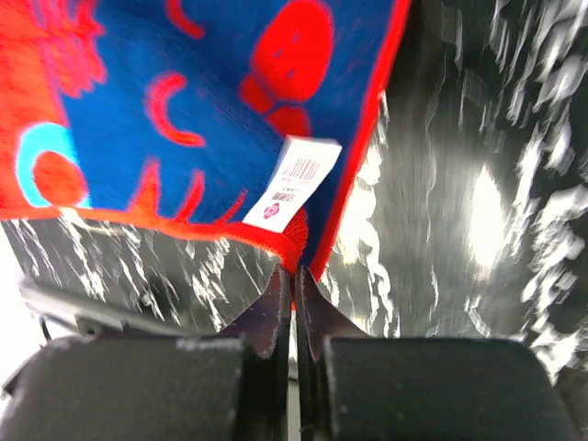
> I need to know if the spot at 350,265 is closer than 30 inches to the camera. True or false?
True
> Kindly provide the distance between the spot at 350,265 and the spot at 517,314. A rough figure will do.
About 5 inches
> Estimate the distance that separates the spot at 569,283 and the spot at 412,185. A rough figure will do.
About 5 inches
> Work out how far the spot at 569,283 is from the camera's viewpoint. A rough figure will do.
About 10 inches
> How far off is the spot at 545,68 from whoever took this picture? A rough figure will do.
About 8 inches
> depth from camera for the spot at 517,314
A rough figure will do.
About 11 inches
